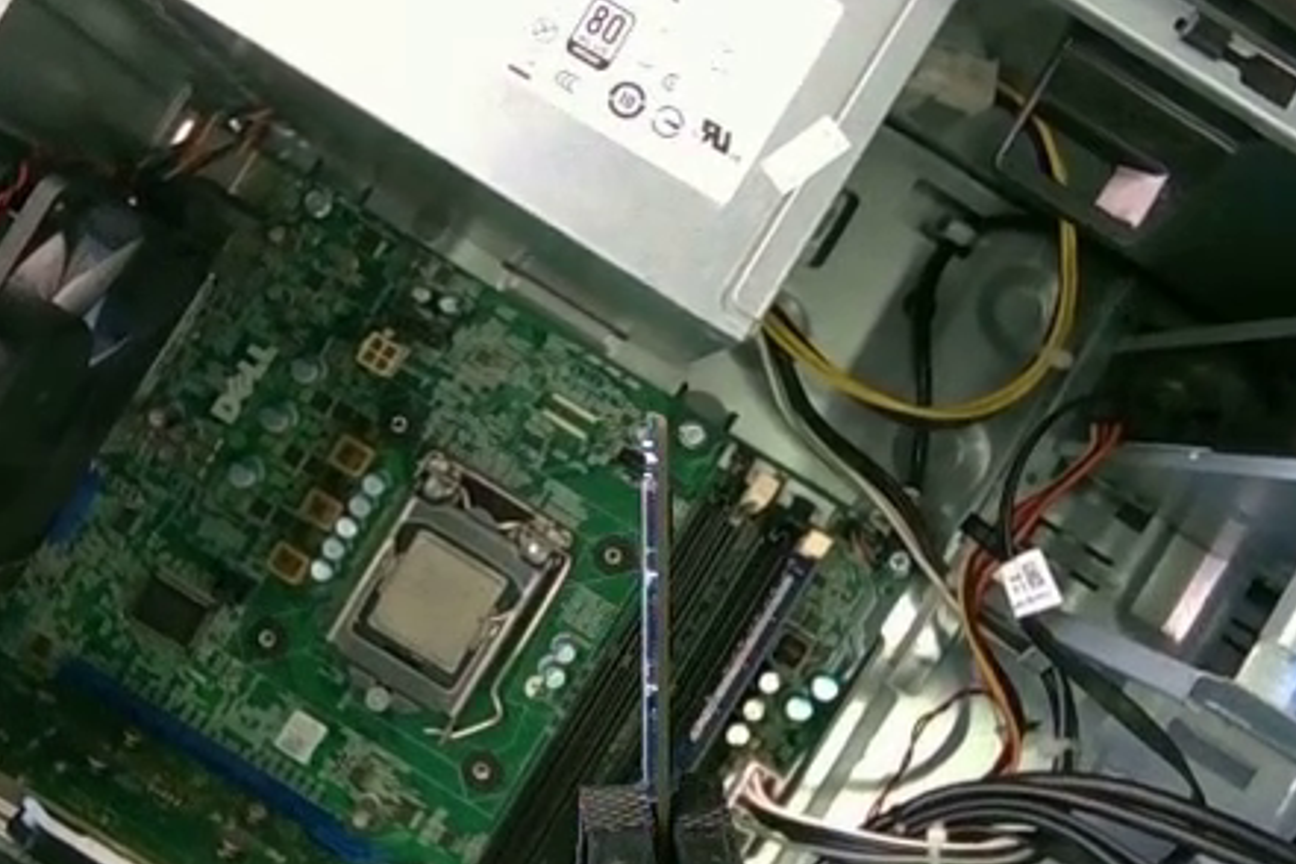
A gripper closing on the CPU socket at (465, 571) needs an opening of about 2.0 inches.
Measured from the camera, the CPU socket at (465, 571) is 13.5 inches away.
